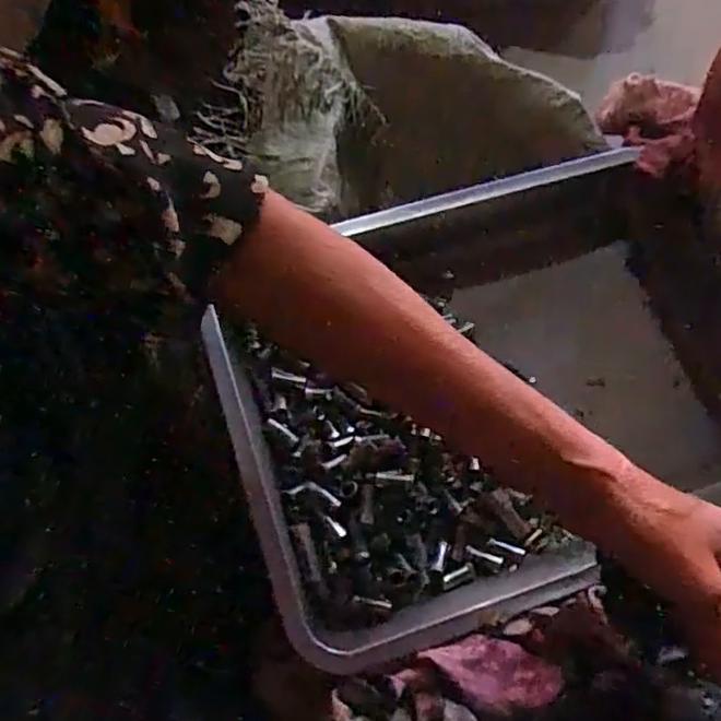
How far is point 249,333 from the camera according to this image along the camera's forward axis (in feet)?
1.541

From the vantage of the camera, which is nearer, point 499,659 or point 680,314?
point 499,659

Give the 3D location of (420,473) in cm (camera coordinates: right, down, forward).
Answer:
(3.9, 7.4, 43.7)

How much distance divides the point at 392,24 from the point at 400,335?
0.356m

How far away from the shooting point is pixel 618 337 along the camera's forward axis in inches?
20.16

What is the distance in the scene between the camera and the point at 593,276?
0.515 metres

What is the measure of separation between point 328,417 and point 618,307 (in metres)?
0.242

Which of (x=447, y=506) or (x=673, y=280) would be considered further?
(x=673, y=280)

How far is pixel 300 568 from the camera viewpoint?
42.1 centimetres

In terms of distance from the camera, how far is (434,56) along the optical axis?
1.789 ft

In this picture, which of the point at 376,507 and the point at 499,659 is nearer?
the point at 499,659

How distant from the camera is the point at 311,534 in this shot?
16.73 inches

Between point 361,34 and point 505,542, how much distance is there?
420 mm

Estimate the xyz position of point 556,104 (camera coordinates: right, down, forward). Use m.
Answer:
(0.162, -0.211, 0.547)

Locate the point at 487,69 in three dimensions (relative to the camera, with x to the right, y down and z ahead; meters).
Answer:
(0.103, -0.236, 0.537)

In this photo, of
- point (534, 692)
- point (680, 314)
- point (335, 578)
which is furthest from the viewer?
point (680, 314)

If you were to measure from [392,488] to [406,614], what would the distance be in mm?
77

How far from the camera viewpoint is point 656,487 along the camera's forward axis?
0.317 metres

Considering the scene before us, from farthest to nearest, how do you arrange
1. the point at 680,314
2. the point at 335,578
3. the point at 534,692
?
the point at 680,314 → the point at 335,578 → the point at 534,692

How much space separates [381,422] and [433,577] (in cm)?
10.6

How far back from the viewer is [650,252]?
1.640 feet

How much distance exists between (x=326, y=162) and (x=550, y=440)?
299 mm

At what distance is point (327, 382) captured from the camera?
46.0cm
